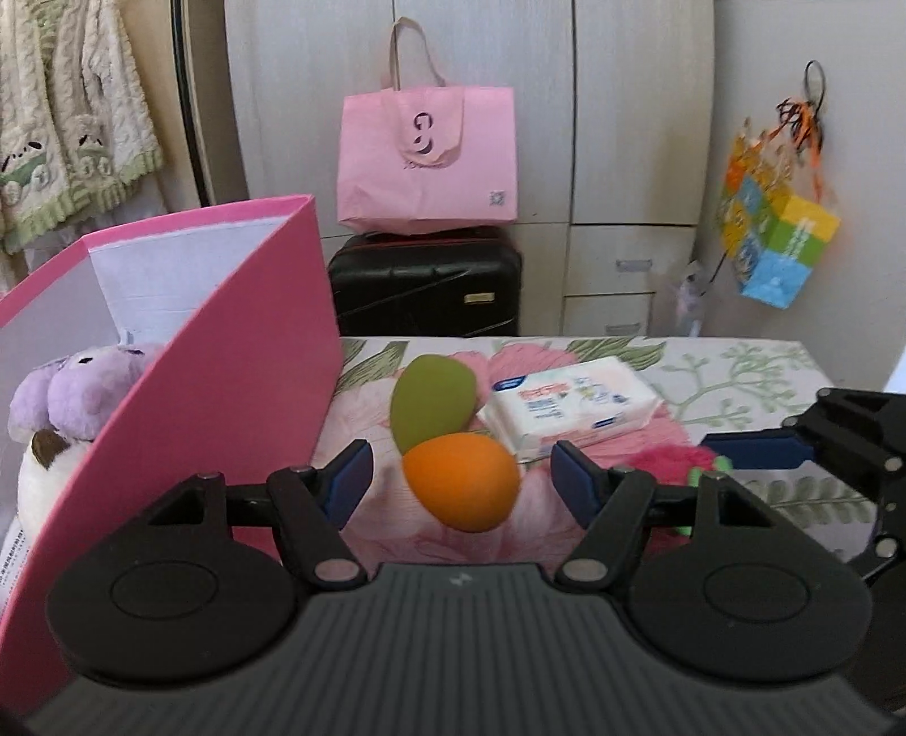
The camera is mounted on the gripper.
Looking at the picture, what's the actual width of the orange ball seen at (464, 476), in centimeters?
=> 4.2 cm
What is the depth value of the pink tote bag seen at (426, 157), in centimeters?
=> 68.2 cm
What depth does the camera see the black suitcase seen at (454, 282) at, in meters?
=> 0.706 m
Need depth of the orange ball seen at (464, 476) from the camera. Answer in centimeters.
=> 15.9 cm
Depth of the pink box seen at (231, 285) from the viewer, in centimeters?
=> 12.8 cm
